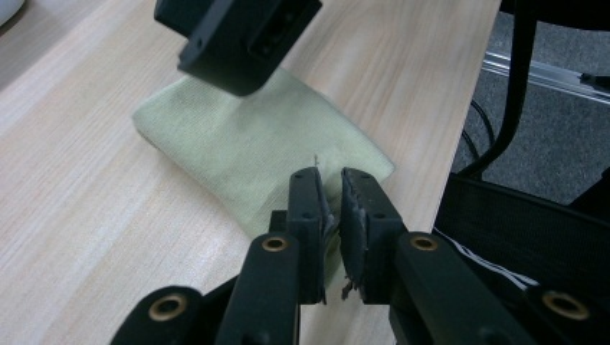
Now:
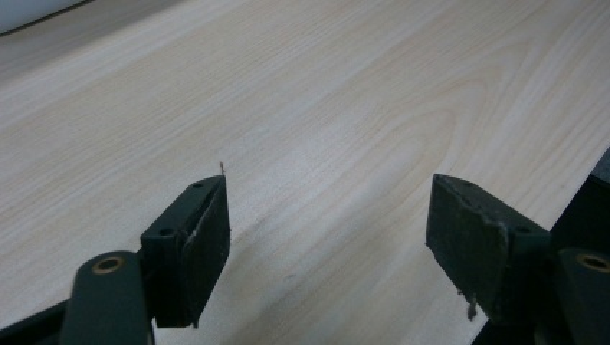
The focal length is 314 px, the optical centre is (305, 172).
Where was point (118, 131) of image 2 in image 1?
out of view
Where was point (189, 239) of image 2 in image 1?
on the gripper
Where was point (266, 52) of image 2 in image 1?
out of view
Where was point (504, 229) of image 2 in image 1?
on the gripper
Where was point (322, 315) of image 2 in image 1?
out of view
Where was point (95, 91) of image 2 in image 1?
out of view
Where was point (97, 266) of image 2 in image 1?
on the gripper
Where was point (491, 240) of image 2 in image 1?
on the gripper
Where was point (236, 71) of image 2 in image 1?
out of view
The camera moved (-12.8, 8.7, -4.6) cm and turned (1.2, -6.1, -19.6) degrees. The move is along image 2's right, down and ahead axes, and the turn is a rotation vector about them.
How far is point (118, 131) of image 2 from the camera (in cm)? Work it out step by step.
In image 1: out of view, so can't triangulate
Estimated depth ≈ 13.7 cm
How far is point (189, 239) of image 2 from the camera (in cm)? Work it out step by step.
In image 1: it moves with the camera, so can't triangulate
Estimated depth ≈ 6.7 cm
